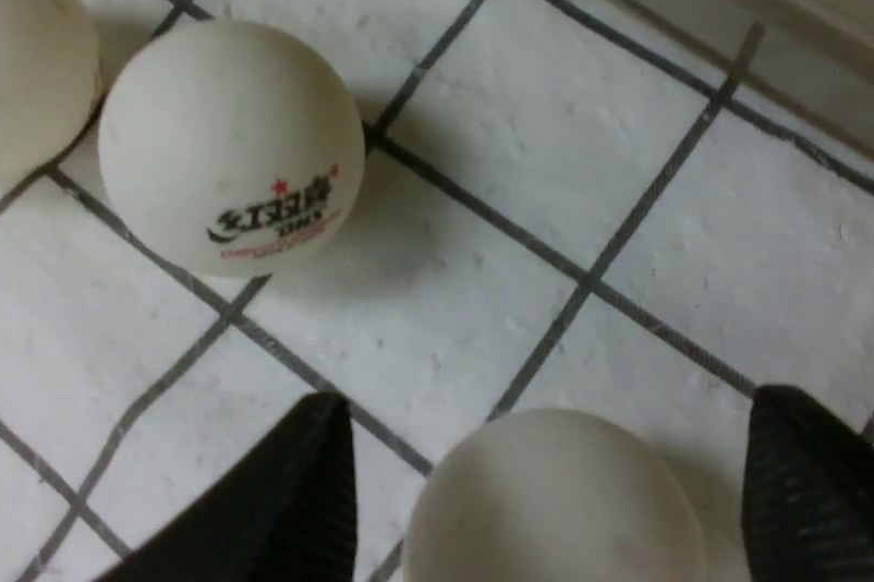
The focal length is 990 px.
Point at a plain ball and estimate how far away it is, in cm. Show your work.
Location: (551, 501)
Endpoints: (421, 495), (684, 495)
Span in pixels = 684 - 421 = 263 px
True span ~ 3.5 cm
Distance from the camera = focal length * true span / span in pixels = 990 * 3.5 / 263 = 13.2 cm
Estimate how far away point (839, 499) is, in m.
0.087
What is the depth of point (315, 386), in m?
0.169
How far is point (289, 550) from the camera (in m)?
0.092
